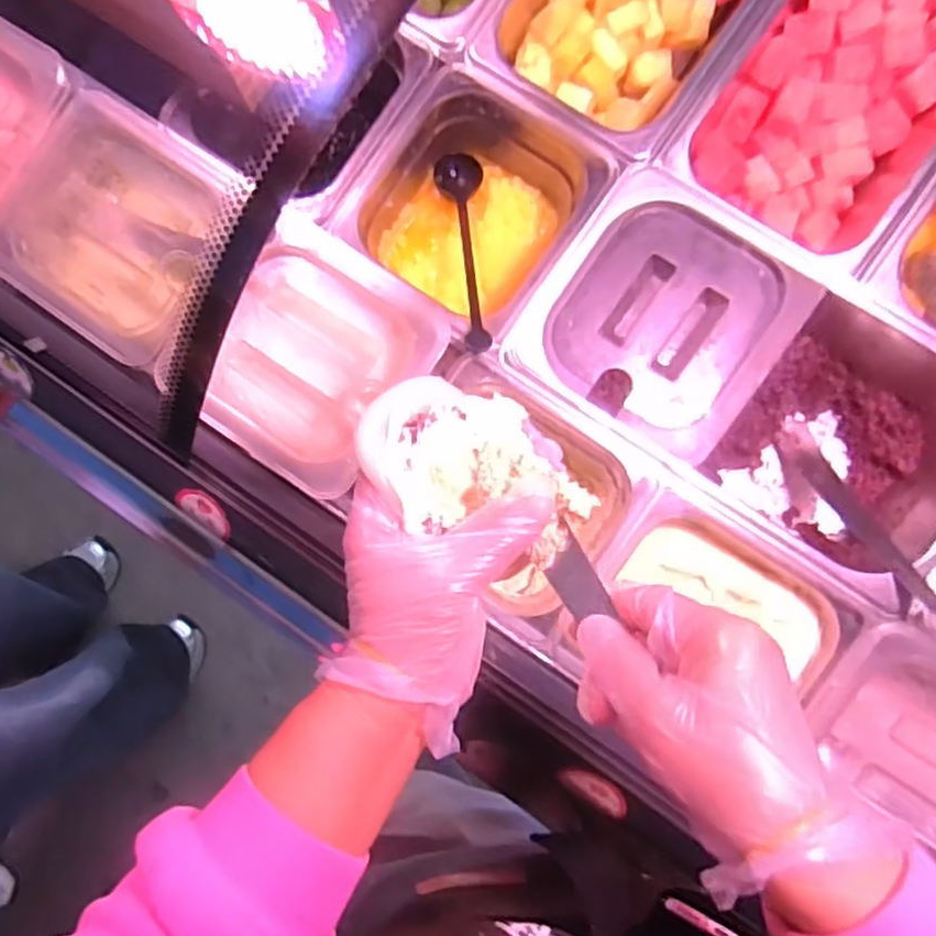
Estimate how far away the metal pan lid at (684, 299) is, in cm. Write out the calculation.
Endpoints: (714, 209), (575, 403)
Actual size ≈ 17.0 cm
Size in the image = √((714 - 575)² + (403 - 209)²) = 239 px
Focal length ≈ 760 px
Depth = focal length · actual size / size in the image = 760 · 17.0 / 239 = 54.1 cm
